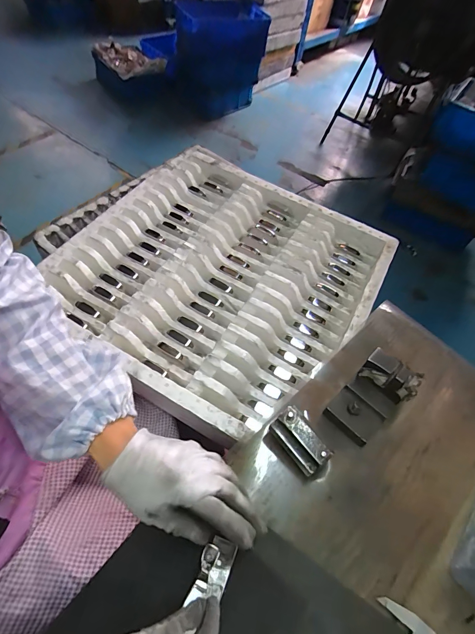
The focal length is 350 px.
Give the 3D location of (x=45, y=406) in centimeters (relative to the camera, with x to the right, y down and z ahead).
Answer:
(-18.5, 8.6, 33.3)

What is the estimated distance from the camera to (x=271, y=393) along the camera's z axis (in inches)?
21.84

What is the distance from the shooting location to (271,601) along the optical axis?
33.6 cm

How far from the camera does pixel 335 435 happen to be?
1.448 feet

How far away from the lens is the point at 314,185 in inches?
87.11

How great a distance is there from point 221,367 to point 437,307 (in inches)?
67.94

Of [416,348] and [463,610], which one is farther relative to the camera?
[416,348]

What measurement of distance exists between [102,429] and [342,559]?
0.935 feet

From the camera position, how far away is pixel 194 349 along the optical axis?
58.0 cm

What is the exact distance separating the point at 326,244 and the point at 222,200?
0.859 ft

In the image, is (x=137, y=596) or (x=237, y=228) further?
(x=237, y=228)

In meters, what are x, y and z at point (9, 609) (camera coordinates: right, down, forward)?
(-0.229, 0.294, 0.347)

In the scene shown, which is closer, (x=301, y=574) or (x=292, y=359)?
(x=301, y=574)

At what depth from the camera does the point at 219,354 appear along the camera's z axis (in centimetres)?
55.7

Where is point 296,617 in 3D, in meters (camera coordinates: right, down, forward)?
(0.057, 0.289, 0.333)

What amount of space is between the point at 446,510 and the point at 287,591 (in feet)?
0.71

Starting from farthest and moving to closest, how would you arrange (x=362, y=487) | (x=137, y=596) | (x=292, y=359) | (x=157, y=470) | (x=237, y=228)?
(x=237, y=228) → (x=292, y=359) → (x=362, y=487) → (x=137, y=596) → (x=157, y=470)

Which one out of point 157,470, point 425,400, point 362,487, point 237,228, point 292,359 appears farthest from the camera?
point 237,228

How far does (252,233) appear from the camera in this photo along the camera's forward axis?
2.494 ft

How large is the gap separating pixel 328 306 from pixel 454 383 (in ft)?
0.80

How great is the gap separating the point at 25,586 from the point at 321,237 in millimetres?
706

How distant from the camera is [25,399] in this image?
13.09 inches

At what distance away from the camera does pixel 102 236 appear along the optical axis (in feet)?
2.18
